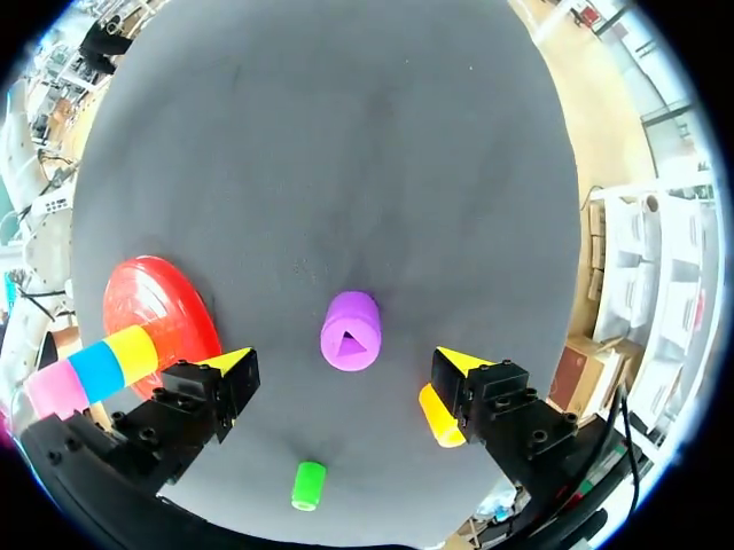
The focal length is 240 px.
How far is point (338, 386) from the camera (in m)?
0.174
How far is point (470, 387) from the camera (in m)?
0.078
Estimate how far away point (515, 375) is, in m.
0.071
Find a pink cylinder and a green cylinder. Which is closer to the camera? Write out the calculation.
Pink cylinder: pixel (352, 331), depth ≈ 12.0 cm
Green cylinder: pixel (317, 472), depth ≈ 17.6 cm
Comparison: 12.0 < 17.6
Answer: pink cylinder
